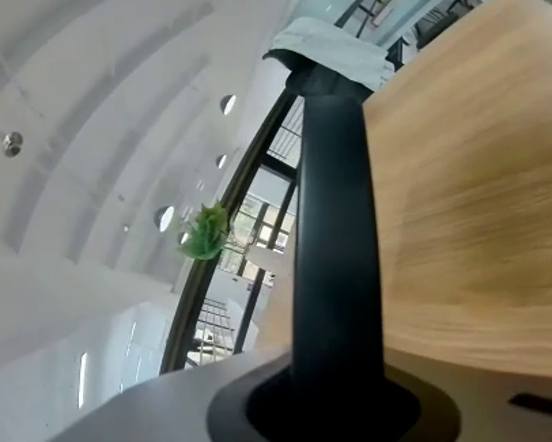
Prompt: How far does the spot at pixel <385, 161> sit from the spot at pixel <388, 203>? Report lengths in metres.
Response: I'd say 0.103 m.

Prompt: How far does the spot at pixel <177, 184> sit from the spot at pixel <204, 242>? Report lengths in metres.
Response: I'd say 6.704 m.

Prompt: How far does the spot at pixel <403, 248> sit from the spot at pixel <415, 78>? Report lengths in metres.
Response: I'd say 0.399 m.

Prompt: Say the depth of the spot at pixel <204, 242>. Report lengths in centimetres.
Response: About 42.5 cm from the camera.

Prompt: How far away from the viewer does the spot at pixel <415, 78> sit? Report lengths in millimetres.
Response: I'd estimate 337 mm.

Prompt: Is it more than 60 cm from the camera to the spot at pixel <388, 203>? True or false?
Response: False

